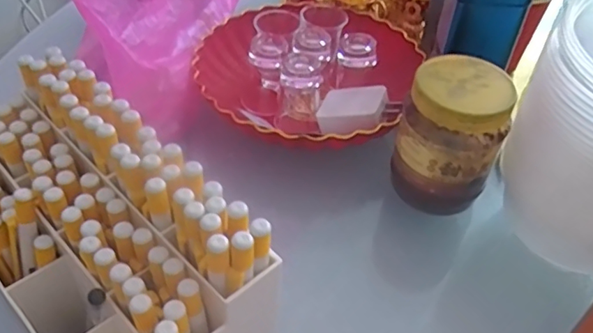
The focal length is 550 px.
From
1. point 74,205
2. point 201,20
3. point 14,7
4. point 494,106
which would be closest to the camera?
point 74,205

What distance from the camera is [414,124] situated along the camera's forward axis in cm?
38.4

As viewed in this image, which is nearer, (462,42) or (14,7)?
(462,42)

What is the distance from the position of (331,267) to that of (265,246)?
0.941 ft

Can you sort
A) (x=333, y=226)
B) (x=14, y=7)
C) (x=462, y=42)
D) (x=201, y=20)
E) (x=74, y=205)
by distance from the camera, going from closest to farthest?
(x=74, y=205) → (x=462, y=42) → (x=333, y=226) → (x=201, y=20) → (x=14, y=7)

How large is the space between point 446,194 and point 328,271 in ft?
0.55

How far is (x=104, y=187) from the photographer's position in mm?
287

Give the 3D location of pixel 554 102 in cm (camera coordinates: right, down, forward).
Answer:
(15.7, -3.9, 33.2)

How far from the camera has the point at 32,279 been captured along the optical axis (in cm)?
29.4

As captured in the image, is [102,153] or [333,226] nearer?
[102,153]

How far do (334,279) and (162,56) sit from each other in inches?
10.34

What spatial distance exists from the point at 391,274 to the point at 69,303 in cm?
30.2

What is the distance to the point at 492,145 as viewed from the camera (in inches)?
14.73

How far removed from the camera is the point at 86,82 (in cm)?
31.6

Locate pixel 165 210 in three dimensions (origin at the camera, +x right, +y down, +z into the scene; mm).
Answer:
(-64, 22, 268)

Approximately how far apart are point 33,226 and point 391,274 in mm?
328

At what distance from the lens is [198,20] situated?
55.6 cm

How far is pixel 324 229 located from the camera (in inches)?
20.18

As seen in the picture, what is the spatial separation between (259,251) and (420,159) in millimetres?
185

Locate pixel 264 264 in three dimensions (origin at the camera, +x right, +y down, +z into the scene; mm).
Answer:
(-15, 46, 256)

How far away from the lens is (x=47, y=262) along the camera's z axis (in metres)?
0.30

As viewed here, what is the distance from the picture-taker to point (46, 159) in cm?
30.2

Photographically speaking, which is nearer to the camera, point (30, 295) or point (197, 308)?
point (197, 308)
